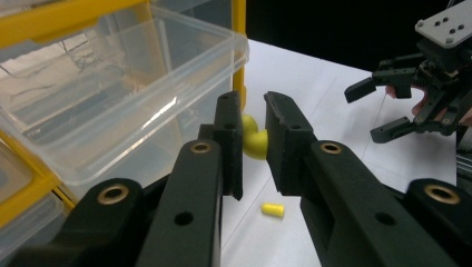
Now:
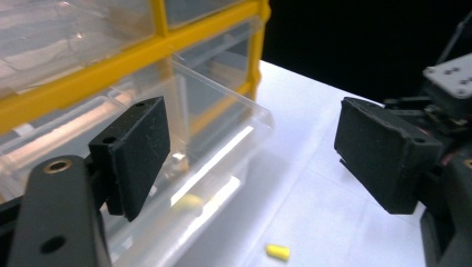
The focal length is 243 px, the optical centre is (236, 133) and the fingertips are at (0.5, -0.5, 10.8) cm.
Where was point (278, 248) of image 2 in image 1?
[273, 206]
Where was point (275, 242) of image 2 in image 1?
[270, 201]
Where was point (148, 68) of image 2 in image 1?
[127, 14]
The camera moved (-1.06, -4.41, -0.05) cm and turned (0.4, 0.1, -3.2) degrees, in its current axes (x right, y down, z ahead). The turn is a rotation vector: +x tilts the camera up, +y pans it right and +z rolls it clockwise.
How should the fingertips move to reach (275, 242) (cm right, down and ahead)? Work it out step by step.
In image 1: (270, 201)
Lens distortion: small
With the camera's turn undone = (270, 201) rotated by (-0.4, -0.1, 3.2) degrees = (266, 205)
Disparity in y = 205 − 242 = -37 px
Pixels from centre = 205 − 133 = 72 px
Depth = (focal length × move down − pixels from centre × move ahead) ÷ disparity = (243 × (-4.41) − 72 × (-0.05)) ÷ (-37) = (-1071.63 − (-3.6)) ÷ (-37) = -1068.03 ÷ (-37) = 28.9 cm
Right of the camera ≈ 4.8 cm
Down from the camera ≈ 13.1 cm
Offset = (right, down, depth) − fingertips = (4.8, 13.1, 28.9) − (0.5, -0.5, 10.8) = (4.3, 13.6, 18.1) cm
Between the fingers? no
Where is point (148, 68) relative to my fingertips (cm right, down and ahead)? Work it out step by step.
In image 1: (127, 14)
Lens distortion: small
With the camera's turn undone = (127, 14) rotated by (-0.4, -0.1, 3.2) degrees = (134, 10)
Disparity in y = 10 − 68 = -58 px
Pixels from centre = 10 − 133 = -123 px
Depth = (focal length × move down − pixels from centre × move ahead) ÷ disparity = (243 × (-4.41) − (-123) × (-0.05)) ÷ (-58) = (-1071.63 − 6.15) ÷ (-58) = -1077.78 ÷ (-58) = 18.6 cm
Right of the camera = (x − centre x) × depth ÷ focal length = (148 − 236) × 18.6 ÷ 243 = -6.7 cm
Down from the camera = (y − centre y) × depth ÷ focal length = (68 − 133) × 18.6 ÷ 243 = -5.0 cm
Offset = (right, down, depth) − fingertips = (-6.7, -5.0, 18.6) − (0.5, -0.5, 10.8) = (-7.2, -4.5, 7.8) cm
Between the fingers? no
